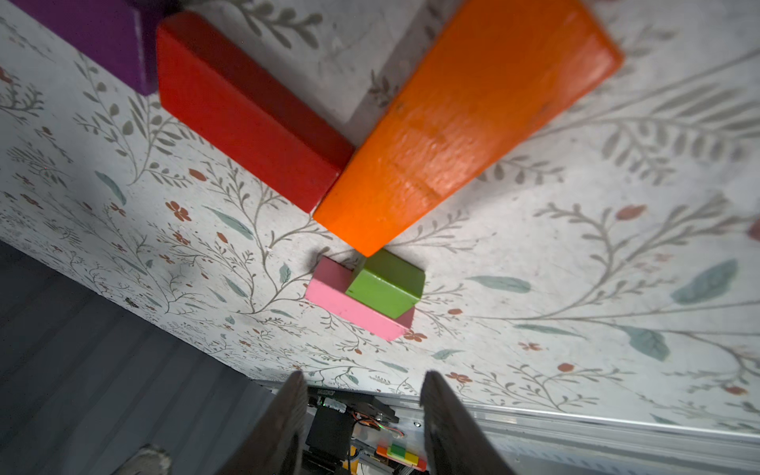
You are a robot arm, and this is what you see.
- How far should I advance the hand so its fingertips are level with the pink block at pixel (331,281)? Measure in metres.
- 0.055 meters.
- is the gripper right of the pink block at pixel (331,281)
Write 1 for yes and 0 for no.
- 1
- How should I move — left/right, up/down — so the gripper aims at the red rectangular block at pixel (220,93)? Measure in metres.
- 0.044 meters to the left and 0.087 meters up, then it's aligned.
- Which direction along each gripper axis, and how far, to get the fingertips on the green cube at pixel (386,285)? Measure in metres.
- Roughly 0.007 meters to the right, 0.012 meters up and 0.038 meters forward.
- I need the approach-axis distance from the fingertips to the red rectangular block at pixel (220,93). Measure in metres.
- 0.024 meters more.
